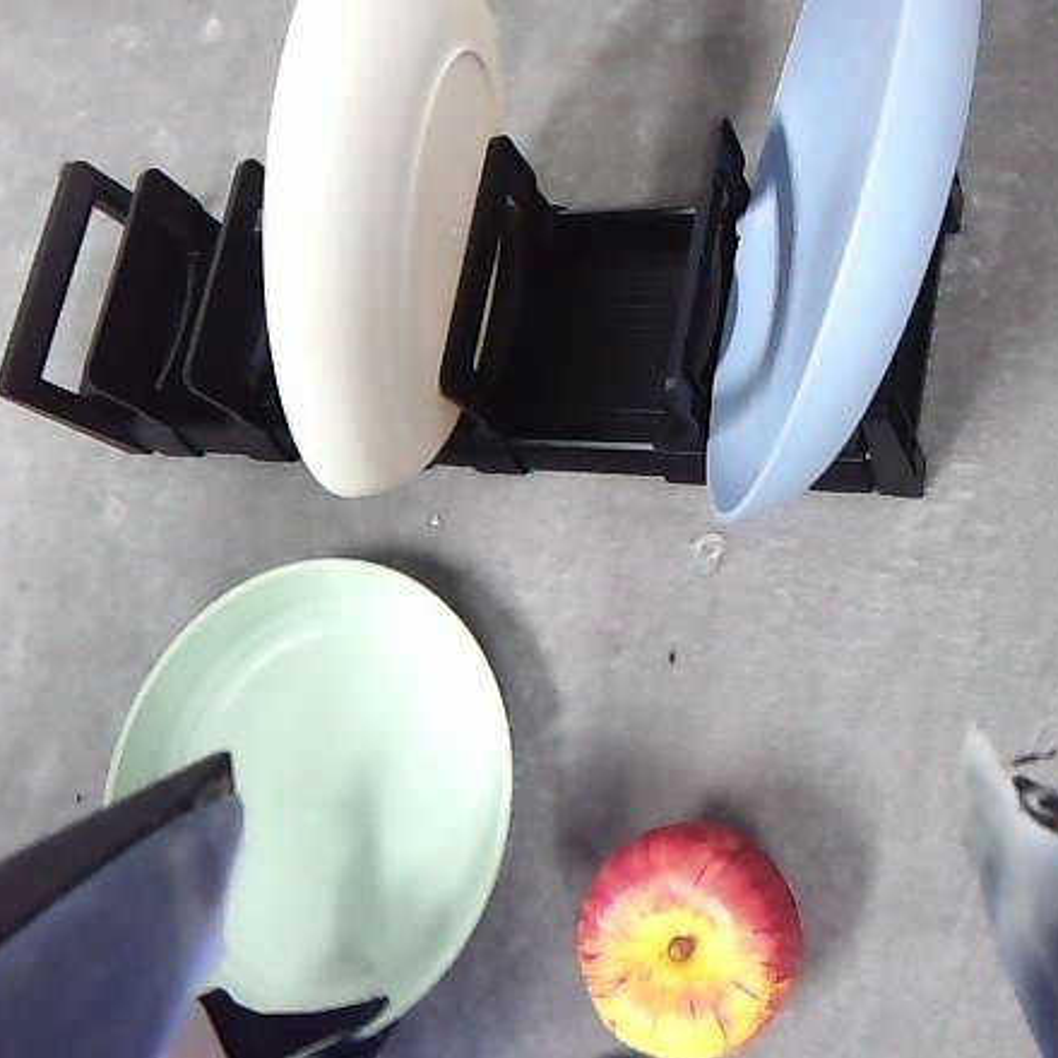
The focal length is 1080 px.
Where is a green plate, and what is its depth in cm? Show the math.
Pixel: (347, 691)
Edges: (223, 597), (437, 976)
Size in the image = √((437 - 223)² + (976 - 597)²) = 435 px
Physical size ≈ 19.2 cm
Distance = focal length × physical size / size in the image = 1080 × 19.2 / 435 = 47.7 cm
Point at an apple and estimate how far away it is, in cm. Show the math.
Pixel: (691, 938)
Edges: (636, 837), (740, 1043)
Size in the image = √((740 - 636)² + (1043 - 837)²) = 231 px
Physical size ≈ 6.6 cm
Distance = focal length × physical size / size in the image = 1080 × 6.6 / 231 = 30.9 cm
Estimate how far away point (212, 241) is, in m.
0.54
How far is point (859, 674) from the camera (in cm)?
38.7
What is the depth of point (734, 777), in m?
0.40
